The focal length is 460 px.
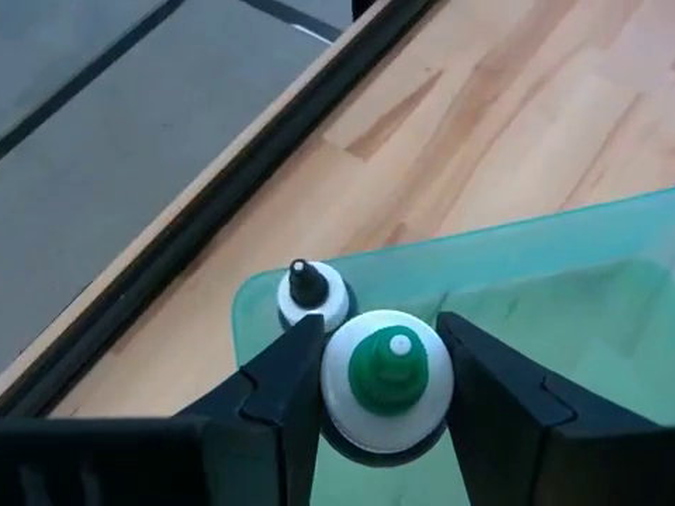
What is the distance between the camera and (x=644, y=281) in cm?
26.2

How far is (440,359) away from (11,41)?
2.25m

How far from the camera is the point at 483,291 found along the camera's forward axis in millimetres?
268

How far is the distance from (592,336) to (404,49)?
0.824ft

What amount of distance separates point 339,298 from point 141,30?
188.2cm

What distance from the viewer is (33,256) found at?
1.33 metres

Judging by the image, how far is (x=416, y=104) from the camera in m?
0.34

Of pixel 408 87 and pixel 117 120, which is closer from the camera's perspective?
pixel 408 87

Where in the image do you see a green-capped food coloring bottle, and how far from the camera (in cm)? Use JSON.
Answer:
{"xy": [386, 371], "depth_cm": 8.1}

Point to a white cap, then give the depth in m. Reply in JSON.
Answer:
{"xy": [336, 294], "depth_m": 0.177}

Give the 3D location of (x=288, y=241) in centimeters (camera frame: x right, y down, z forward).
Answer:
(-3.2, -0.8, 29.8)

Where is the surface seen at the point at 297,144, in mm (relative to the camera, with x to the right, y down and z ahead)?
(-29, -78, 330)

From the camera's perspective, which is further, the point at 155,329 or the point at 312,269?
the point at 155,329

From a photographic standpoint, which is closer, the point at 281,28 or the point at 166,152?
the point at 166,152

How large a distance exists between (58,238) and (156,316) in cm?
128.0

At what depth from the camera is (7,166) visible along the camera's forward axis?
1.49 metres

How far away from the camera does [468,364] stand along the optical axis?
8.1 centimetres

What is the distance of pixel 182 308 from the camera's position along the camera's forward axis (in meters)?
0.28

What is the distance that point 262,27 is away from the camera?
1.62 meters
